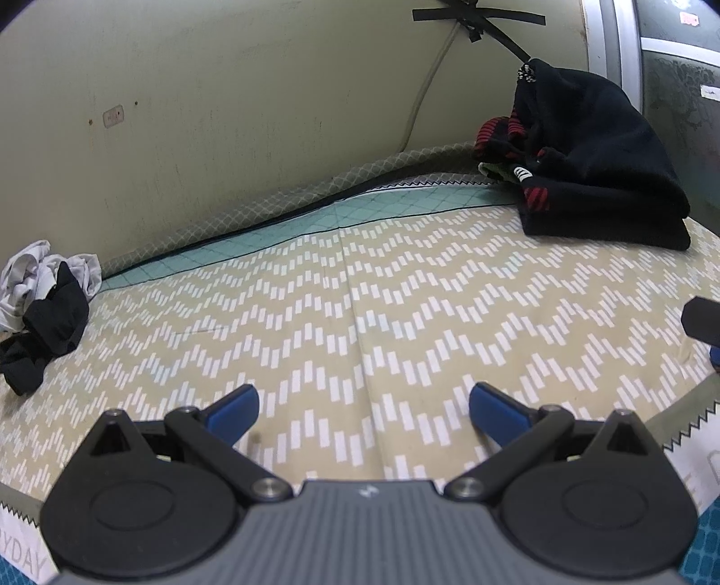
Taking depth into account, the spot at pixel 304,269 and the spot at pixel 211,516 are 25 centimeters apart.
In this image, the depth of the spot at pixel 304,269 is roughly 29 centimeters.
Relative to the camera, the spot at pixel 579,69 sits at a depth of 39 centimeters.
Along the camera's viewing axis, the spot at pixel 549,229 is 26 centimeters out.
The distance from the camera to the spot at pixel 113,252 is 42 centimeters.
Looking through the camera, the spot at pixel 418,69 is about 38 centimeters away.
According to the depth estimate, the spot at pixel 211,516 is 5 centimeters from the camera.
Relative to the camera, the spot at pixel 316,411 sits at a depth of 16 centimeters.
